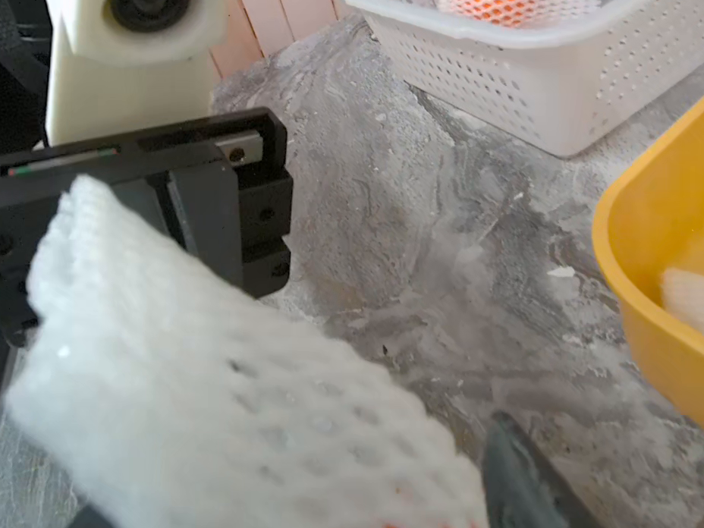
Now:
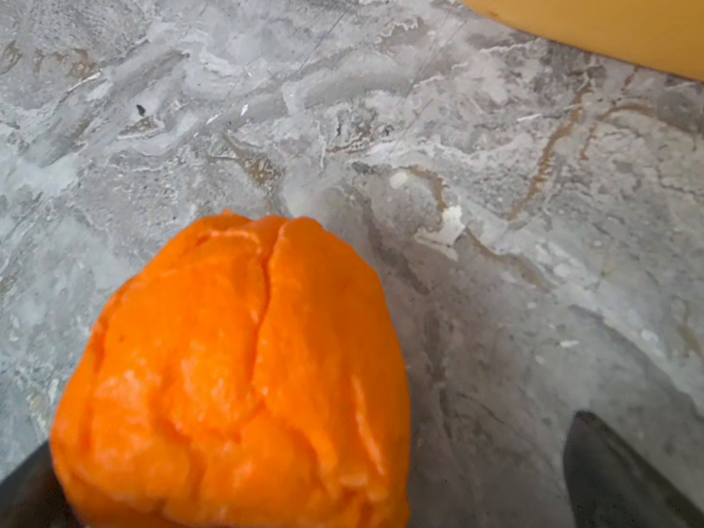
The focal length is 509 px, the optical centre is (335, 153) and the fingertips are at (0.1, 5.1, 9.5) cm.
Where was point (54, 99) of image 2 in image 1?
[326, 315]
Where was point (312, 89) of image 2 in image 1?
[514, 390]
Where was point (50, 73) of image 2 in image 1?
[327, 295]
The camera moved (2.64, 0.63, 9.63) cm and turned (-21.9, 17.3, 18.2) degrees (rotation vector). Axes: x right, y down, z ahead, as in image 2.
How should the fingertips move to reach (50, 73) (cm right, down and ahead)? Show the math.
Match in image 1: (327, 295)
Lens distortion: small
Without the rotation = (327, 295) rotated by (21.9, -17.3, -18.2) degrees = (186, 121)
Disparity in x = 186 - 50 = 136 px
Pixels from centre = 186 - 335 = -149 px
Depth = (focal length * move right - pixels from centre * move ahead) / disparity = (509 * 2.64 - (-149) * 9.63) / 136 = (1343.76 - (-1434.87)) / 136 = 2778.63 / 136 = 20.4 cm
Right of the camera ≈ -11.4 cm
Down from the camera ≈ -3.0 cm
From the fingertips = (right, down, depth) - fingertips = (-11.4, -3.0, 20.4) - (0.1, 5.1, 9.5) = (-11.5, -8.1, 10.9) cm
Between the fingers? no
